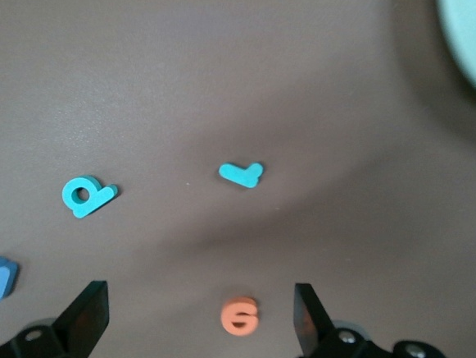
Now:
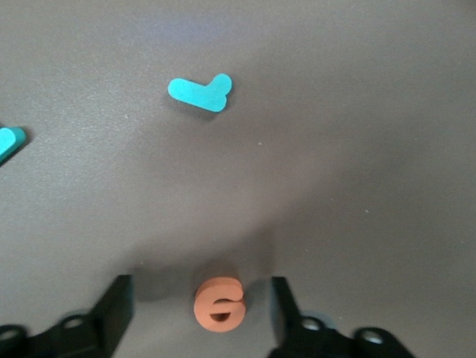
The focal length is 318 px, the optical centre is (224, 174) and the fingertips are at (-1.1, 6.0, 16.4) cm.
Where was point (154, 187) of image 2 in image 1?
[201, 233]
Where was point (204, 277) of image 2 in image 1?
[229, 296]
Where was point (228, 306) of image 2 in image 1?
[246, 318]
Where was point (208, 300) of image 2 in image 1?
[231, 312]
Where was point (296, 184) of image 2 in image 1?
[299, 237]
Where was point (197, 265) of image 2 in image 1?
[224, 287]
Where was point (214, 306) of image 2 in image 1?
[235, 317]
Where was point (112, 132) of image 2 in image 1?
[176, 194]
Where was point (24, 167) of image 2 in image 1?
[114, 211]
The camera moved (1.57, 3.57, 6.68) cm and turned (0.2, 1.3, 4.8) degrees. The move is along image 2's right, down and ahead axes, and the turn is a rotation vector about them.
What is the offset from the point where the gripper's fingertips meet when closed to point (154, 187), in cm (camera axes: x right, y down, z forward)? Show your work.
Same point in image 1: (201, 233)
Lens distortion: small
Corrected for the turn = (201, 233) rotated by (-0.2, -1.3, -4.8) degrees = (199, 236)
Disparity in y = 236 - 187 = 49 px
Pixels from centre = 236 - 174 = 62 px
Depth = (focal length * move down - pixels from centre * move ahead) / disparity = (318 * 3.57 - 62 * 6.68) / 49 = (1135.26 - 414.16) / 49 = 721.1 / 49 = 14.7 cm
Right of the camera = (x - centre x) * depth / focal length = (154 - 224) * 14.7 / 318 = -3.2 cm
Down from the camera = (y - centre y) * depth / focal length = (187 - 174) * 14.7 / 318 = 0.6 cm
From the fingertips = (right, down, depth) - fingertips = (-3.2, 0.6, 14.7) - (-1.1, 6.0, 16.4) = (-2.1, -5.4, -1.7) cm
If I closed now, would that point be between the fingertips? no
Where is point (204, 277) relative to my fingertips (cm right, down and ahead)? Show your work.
Same point in image 1: (229, 296)
Lens distortion: small
Corrected for the turn = (229, 296) rotated by (-0.2, -1.3, -4.8) degrees = (232, 297)
Disparity in x = 232 - 204 = 28 px
Pixels from centre = 232 - 224 = 8 px
Depth = (focal length * move right - pixels from centre * move ahead) / disparity = (318 * 1.57 - 8 * 6.68) / 28 = (499.26 - 53.44) / 28 = 445.82 / 28 = 15.9 cm
Right of the camera = (x - centre x) * depth / focal length = (204 - 224) * 15.9 / 318 = -1.0 cm
Down from the camera = (y - centre y) * depth / focal length = (277 - 174) * 15.9 / 318 = 5.2 cm
From the fingertips = (right, down, depth) - fingertips = (-1.0, 5.2, 15.9) - (-1.1, 6.0, 16.4) = (0.1, -0.8, -0.5) cm
If I closed now, would that point be between the fingertips? yes
